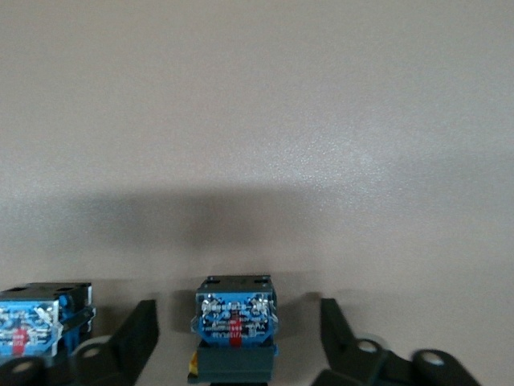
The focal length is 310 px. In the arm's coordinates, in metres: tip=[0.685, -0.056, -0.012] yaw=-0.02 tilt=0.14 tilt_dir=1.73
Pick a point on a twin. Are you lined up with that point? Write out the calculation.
Twin: pixel (32, 325)
Going straight down, the gripper lands at: (238, 307)
Offset right in the picture ≈ -0.089 m
Offset up in the picture ≈ 0.003 m
Picture right, in the arm's axes = (cos(yaw), sin(yaw)) = (cos(-0.02), sin(-0.02)) = (1.000, -0.020)
Picture up, in the arm's axes = (-sin(yaw), cos(yaw)) = (0.020, 1.000)
Move = offset right × picture right + offset up × picture up = -0.089 × (1.000, -0.020) + 0.003 × (0.020, 1.000) = (-0.089, 0.005) m
New position = tip + move = (0.685, -0.056) + (-0.089, 0.005) = (0.596, -0.051) m
Length of the move = √((-0.089)² + 0.005²) = 0.089 m
Lined up (within 0.02 m)? 0.089 ≥ 0.02, so no
